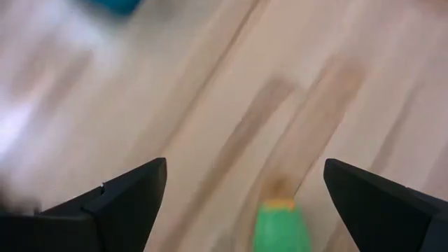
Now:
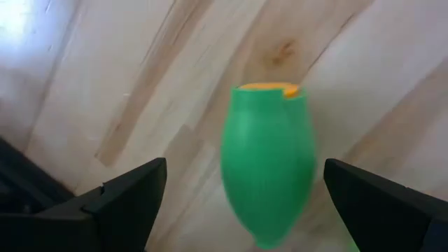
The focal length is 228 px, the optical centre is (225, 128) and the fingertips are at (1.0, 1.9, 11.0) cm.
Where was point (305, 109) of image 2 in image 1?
[301, 216]
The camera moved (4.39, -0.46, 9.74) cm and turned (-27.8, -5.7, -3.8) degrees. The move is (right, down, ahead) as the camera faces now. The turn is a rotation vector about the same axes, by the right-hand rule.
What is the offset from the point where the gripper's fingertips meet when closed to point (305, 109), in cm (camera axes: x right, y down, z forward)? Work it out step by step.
In image 1: (301, 216)
Lens distortion: small, but the point shifts too little to triangulate reliably
Depth: about 9.7 cm
Right of the camera = (x - centre x) * depth / focal length = (305 - 225) * 9.7 / 228 = 3.4 cm
Down from the camera = (y - centre y) * depth / focal length = (109 - 128) * 9.7 / 228 = -0.8 cm
From the fingertips = (right, down, depth) - fingertips = (3.4, -0.8, 9.7) - (1.0, 1.9, 11.0) = (2.4, -2.7, -1.3) cm
Between the fingers? no
